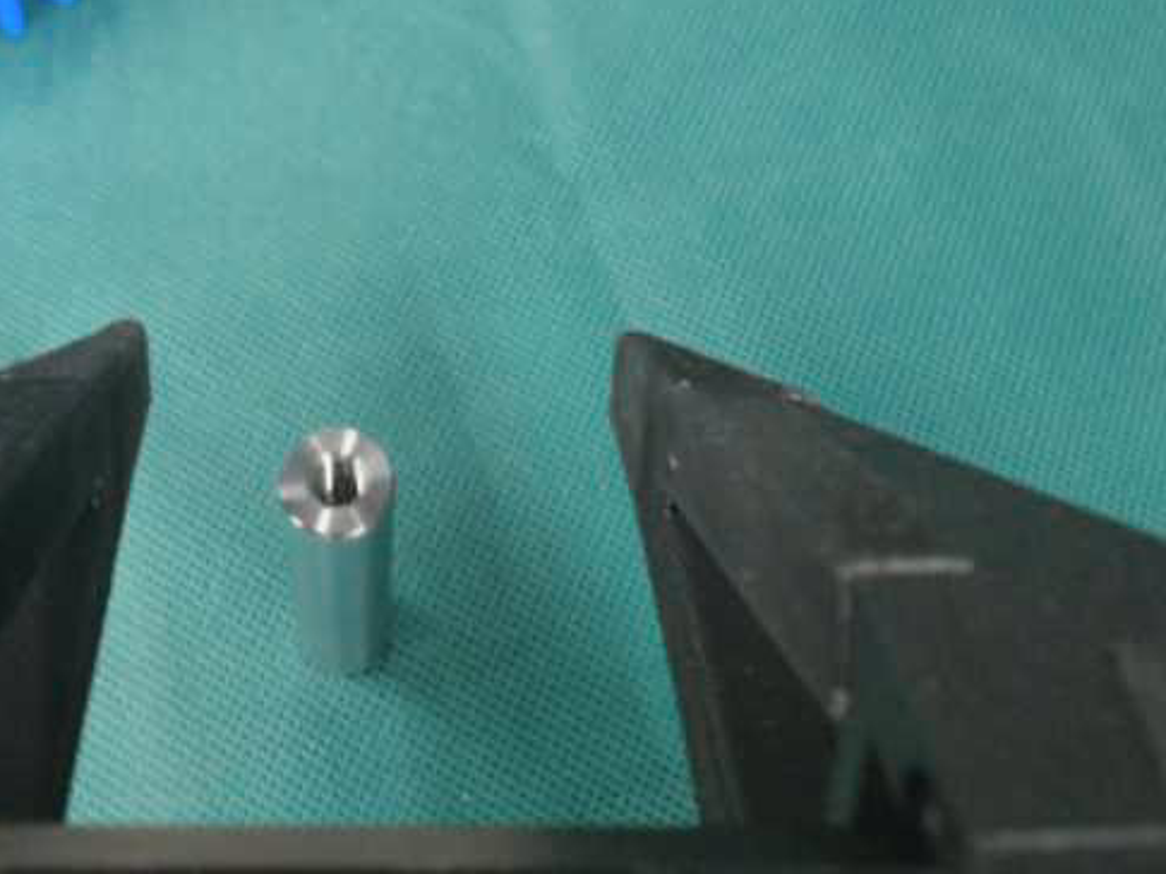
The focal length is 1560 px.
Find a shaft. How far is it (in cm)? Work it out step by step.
Location: (337, 546)
Endpoints: (291, 552), (392, 552)
Size in pixels = 392 − 291 = 101 px
Actual size ≈ 1.1 cm
Depth = focal length × actual size ÷ size in pixels = 1560 × 1.1 ÷ 101 = 17.0 cm
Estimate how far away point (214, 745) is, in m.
0.192
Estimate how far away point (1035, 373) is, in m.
0.218
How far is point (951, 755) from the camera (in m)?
0.087
